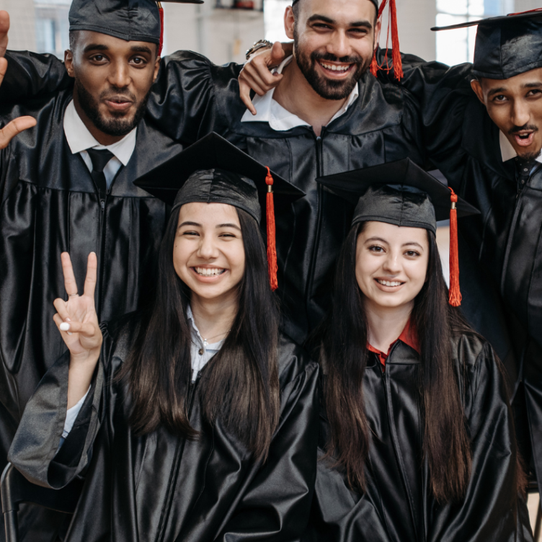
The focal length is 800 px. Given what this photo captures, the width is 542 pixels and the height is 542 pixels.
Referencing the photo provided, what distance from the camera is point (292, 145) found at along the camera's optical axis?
8.01ft

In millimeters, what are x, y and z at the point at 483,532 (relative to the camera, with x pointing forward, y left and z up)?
(1956, -531, -651)

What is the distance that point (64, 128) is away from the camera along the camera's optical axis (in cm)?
234

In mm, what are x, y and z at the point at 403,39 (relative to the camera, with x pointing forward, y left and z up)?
(9944, -1634, 2857)

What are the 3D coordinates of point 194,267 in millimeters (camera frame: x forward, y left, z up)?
(2032, 193, 8)

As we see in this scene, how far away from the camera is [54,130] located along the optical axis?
7.65ft

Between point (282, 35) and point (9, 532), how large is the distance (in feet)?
27.4

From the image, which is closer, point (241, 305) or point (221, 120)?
point (241, 305)

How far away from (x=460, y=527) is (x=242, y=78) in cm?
142

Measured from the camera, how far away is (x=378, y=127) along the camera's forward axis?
248 centimetres

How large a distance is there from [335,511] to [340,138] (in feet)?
3.64

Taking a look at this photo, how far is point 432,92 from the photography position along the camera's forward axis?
101 inches

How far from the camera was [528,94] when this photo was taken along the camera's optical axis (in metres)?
2.27

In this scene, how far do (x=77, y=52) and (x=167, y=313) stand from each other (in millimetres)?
790

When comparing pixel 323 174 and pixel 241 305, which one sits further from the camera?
pixel 323 174

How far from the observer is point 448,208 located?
2.22 metres

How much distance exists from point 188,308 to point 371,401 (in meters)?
0.54

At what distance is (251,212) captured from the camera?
2062mm

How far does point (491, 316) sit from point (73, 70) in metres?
1.45

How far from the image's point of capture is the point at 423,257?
6.92ft

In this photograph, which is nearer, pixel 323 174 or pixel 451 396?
pixel 451 396
